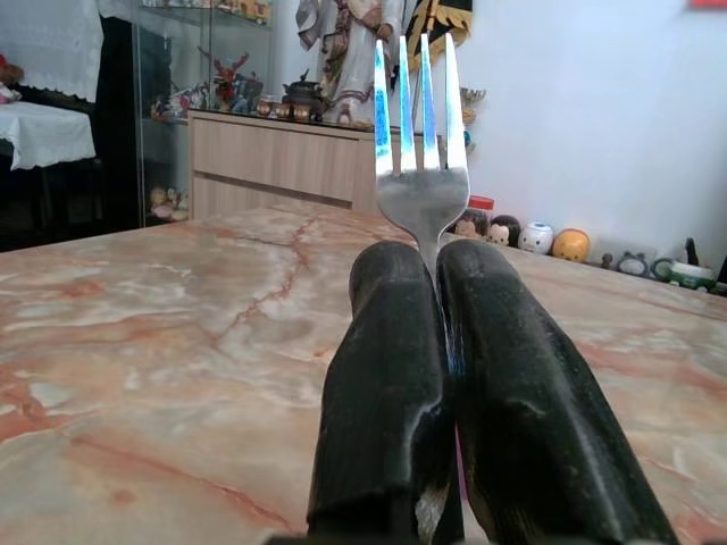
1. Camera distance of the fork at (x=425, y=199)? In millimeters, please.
Around 114 mm
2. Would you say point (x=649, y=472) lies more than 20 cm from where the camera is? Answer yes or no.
Yes
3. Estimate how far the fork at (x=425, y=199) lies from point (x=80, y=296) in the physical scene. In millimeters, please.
Around 461 mm
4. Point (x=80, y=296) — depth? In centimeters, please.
Around 45.7 cm
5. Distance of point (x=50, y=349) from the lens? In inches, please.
Around 14.3 in
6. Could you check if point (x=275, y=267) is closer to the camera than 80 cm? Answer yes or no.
Yes
